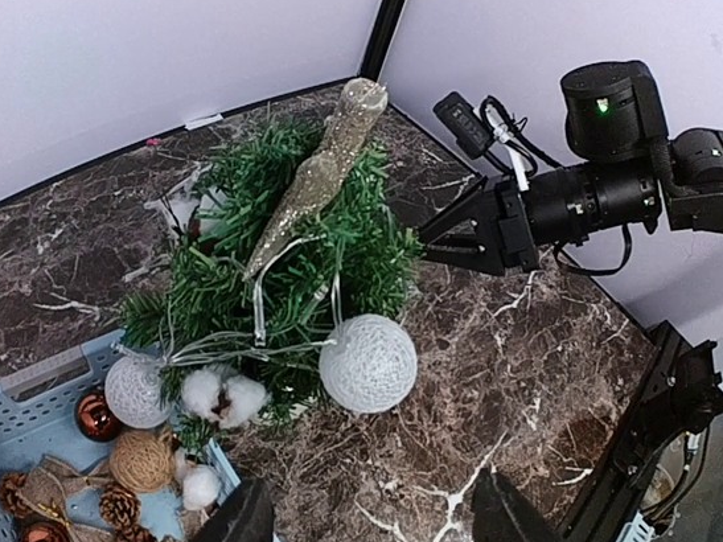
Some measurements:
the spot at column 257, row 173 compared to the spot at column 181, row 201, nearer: The spot at column 257, row 173
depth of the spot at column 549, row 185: 31.9 cm
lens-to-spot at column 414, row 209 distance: 63.2 cm
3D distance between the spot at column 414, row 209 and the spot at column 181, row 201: 41.9 cm
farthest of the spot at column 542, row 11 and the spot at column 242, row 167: The spot at column 542, row 11
